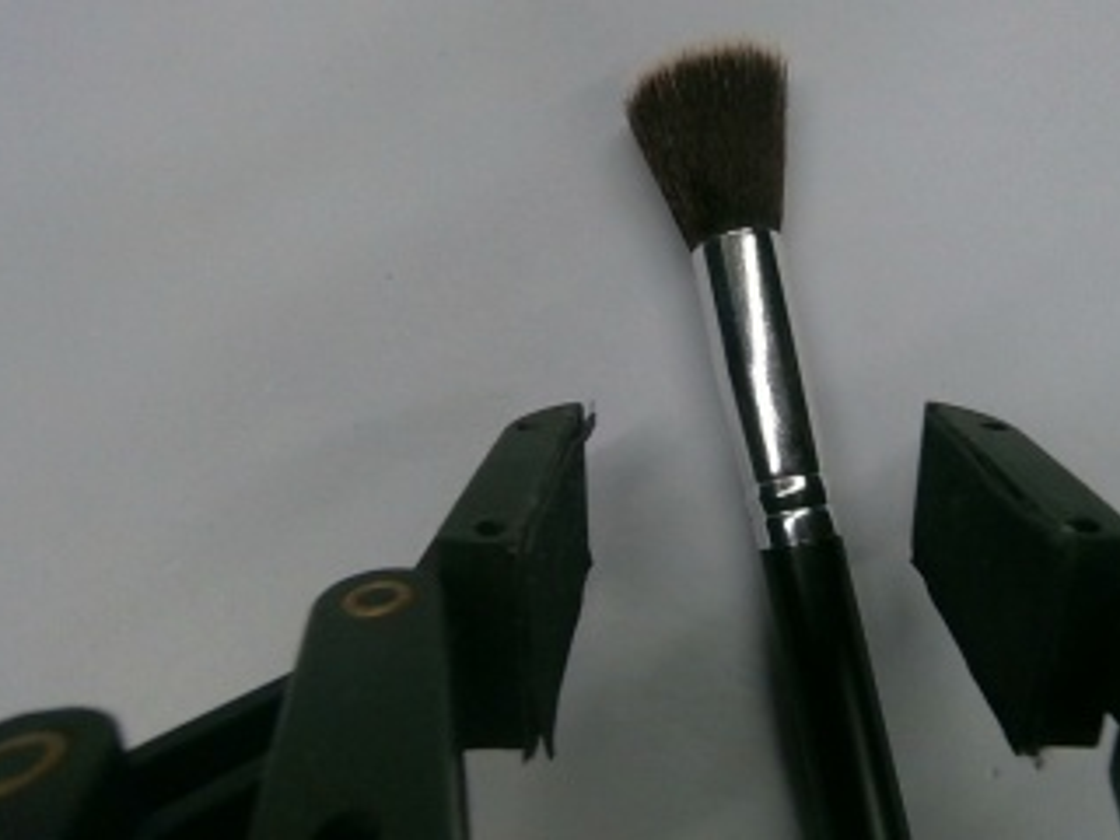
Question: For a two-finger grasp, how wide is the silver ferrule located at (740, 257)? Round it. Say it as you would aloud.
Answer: One centimetre

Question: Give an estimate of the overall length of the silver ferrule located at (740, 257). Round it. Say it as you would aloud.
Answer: Five centimetres

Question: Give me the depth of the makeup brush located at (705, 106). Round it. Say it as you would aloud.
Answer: Eleven centimetres

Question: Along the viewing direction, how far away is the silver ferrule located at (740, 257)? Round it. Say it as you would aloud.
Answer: Eleven centimetres

